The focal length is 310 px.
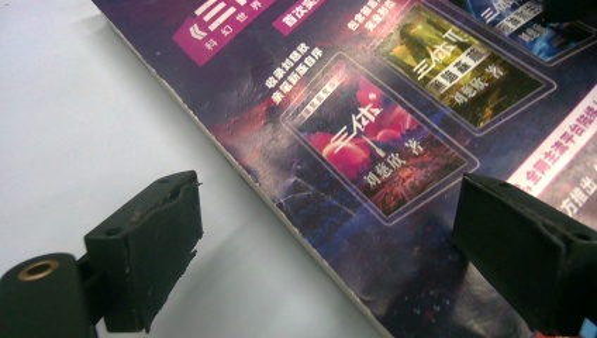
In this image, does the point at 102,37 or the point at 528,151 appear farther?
the point at 102,37

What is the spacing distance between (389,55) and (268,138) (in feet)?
0.188

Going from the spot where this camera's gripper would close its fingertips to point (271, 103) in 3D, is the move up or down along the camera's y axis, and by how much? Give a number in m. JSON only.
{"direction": "up", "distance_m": 0.031}

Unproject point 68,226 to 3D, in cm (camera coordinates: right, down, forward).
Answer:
(-8.2, 2.0, 10.7)

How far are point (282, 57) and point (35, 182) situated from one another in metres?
0.106

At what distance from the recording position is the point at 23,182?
0.114m

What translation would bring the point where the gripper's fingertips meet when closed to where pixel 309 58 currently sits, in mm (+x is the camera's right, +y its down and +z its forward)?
(-6, -50, 7)

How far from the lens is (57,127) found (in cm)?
12.8

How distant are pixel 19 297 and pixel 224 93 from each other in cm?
8.5

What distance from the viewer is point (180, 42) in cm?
13.0

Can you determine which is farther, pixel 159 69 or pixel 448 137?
pixel 159 69

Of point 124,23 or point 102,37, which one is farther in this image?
point 102,37

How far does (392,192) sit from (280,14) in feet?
0.299

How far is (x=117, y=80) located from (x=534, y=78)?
0.175 meters

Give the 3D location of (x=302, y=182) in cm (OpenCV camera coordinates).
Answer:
(0.1, 0.4, 9.9)

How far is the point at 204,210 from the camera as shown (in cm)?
11.7

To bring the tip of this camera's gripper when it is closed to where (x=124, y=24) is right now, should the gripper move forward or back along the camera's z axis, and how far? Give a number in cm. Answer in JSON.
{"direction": "forward", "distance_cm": 2.7}

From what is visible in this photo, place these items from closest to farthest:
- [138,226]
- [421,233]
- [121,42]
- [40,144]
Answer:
1. [138,226]
2. [421,233]
3. [40,144]
4. [121,42]

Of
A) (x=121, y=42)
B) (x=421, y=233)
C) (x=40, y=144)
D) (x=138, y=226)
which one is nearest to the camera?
(x=138, y=226)

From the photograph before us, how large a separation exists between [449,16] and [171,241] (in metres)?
0.130

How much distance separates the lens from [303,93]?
113 mm

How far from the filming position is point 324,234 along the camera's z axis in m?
0.093

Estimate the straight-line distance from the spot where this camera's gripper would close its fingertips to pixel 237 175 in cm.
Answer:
3.9

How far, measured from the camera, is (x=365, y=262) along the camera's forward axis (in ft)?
0.291

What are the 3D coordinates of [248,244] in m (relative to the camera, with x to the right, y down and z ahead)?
(-0.018, 0.028, 0.112)

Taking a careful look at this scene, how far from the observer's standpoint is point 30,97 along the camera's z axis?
13.5cm

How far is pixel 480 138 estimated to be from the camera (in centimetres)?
10.1
